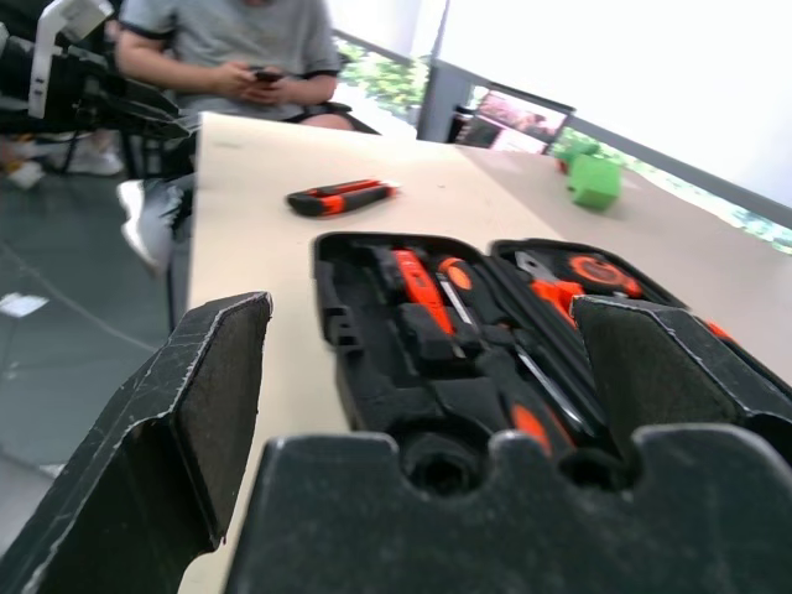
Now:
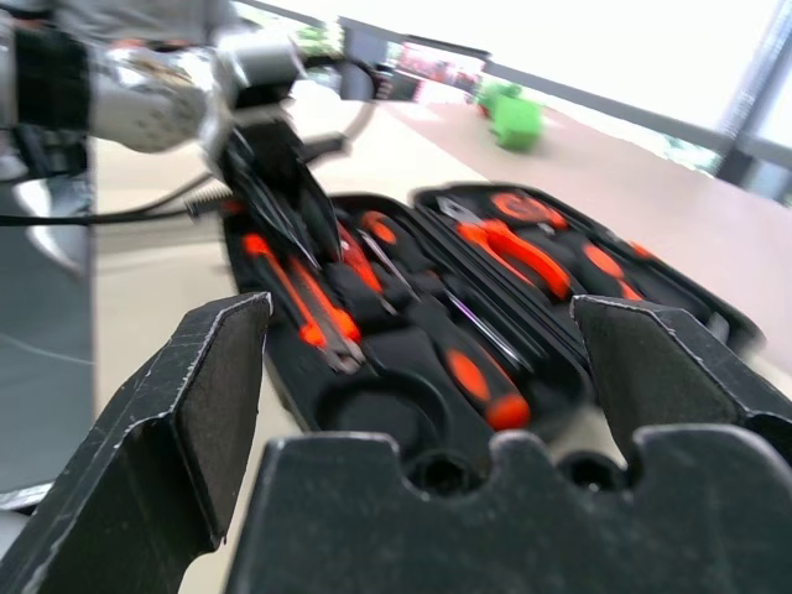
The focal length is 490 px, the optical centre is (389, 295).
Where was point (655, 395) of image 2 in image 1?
on the gripper
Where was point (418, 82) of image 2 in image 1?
[499, 129]
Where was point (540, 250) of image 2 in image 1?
hidden
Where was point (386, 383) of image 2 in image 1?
[450, 425]
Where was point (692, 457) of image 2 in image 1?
on the gripper
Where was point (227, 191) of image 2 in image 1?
moved
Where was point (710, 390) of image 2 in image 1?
on the gripper
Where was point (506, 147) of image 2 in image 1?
[582, 205]
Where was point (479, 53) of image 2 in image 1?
[563, 108]
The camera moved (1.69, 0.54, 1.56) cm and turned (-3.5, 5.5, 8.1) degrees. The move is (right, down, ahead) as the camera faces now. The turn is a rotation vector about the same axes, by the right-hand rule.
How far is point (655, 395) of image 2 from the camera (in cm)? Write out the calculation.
Same point in image 1: it moves with the camera, so can't triangulate
Depth ≈ 7.4 cm
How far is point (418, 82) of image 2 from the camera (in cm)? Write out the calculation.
Same point in image 1: (499, 129)
Lens distortion: small
With the camera's turn undone = (499, 129) rotated by (3.5, -5.5, -8.1) degrees = (426, 87)
Disparity in x = 426 - 418 = 8 px, too small to triangulate
Depth ≈ 107.5 cm
